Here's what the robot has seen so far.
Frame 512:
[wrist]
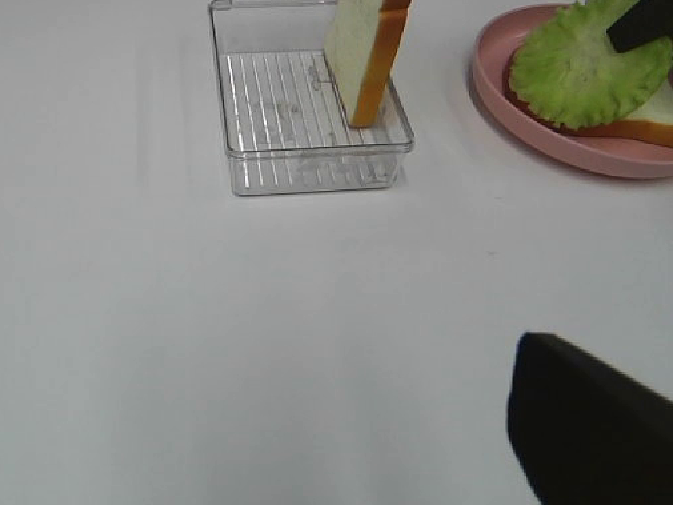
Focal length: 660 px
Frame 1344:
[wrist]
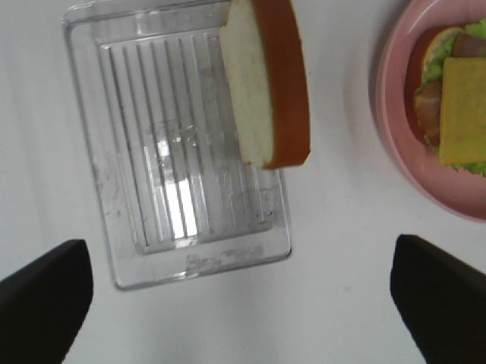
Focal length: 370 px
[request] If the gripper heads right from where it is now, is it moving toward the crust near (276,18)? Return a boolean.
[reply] True
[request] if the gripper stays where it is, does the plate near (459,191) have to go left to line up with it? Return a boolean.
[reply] True
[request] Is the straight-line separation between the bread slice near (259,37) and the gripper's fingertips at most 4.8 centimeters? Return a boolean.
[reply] False
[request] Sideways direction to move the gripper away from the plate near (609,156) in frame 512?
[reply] left
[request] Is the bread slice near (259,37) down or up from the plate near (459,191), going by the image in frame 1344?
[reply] up
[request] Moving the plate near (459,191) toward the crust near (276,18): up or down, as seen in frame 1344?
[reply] up
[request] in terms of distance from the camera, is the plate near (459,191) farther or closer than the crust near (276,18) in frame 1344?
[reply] farther
